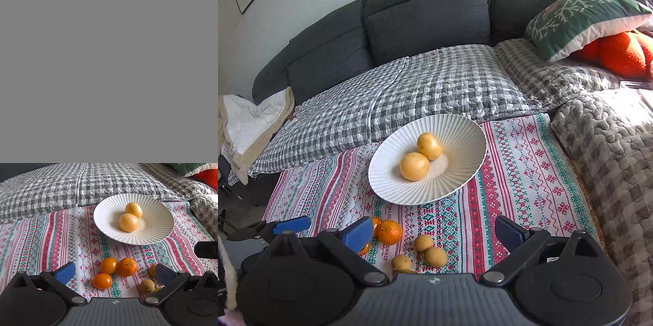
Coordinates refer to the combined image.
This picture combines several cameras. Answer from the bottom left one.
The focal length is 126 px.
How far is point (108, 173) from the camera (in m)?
0.474
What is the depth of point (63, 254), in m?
0.265
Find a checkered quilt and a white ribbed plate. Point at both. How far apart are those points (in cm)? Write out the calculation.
Checkered quilt: pixel (68, 184), depth ~ 38.9 cm
White ribbed plate: pixel (161, 214), depth ~ 33.6 cm
Difference across the image ~ 31.4 cm
Depth difference = 38.9 - 33.6 = 5.3 cm
Distance = sqrt(difference across the image**2 + depth difference**2) = sqrt(31.4**2 + 5.3**2) = 31.8 cm
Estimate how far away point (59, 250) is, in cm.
27.3
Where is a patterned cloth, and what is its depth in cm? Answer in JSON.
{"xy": [35, 241], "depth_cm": 29.0}
